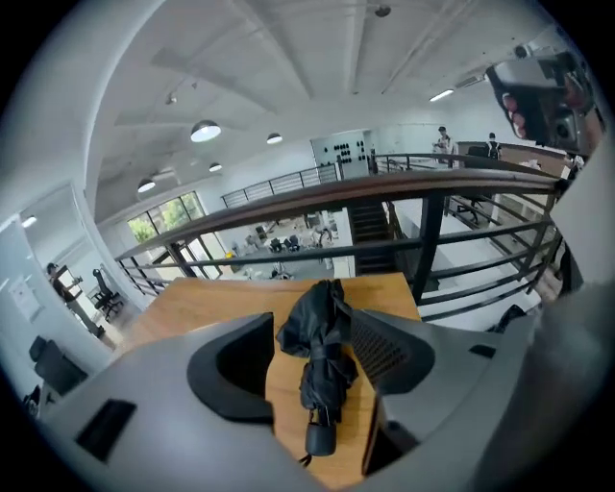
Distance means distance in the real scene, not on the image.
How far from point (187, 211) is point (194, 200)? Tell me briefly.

They're about 75 cm apart.

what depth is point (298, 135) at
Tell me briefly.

The depth is 541 cm.

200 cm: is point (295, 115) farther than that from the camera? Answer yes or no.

Yes.

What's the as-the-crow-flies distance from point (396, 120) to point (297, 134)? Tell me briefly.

My estimate is 432 cm.

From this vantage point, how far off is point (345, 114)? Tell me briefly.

Its depth is about 469 cm.

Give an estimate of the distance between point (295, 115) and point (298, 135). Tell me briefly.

It's about 88 cm.

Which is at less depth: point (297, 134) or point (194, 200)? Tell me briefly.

point (297, 134)

